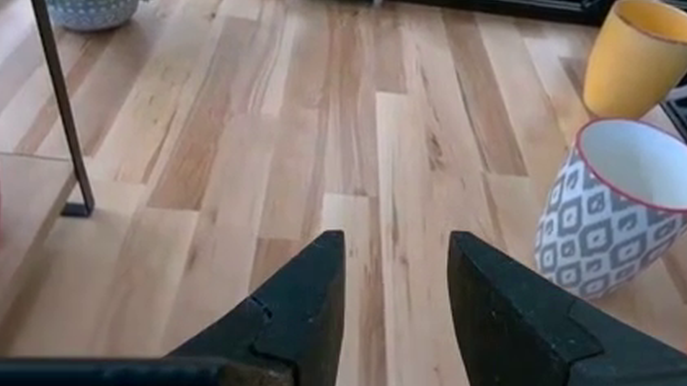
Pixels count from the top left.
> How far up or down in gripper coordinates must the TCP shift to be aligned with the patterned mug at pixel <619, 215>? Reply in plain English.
For the arm to point straight at the patterned mug at pixel <619, 215>, its up/down shift in the tool frame is 7.7 cm down.
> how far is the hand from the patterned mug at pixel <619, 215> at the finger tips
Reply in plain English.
The patterned mug at pixel <619, 215> sits 24.1 cm from the gripper's fingertips.
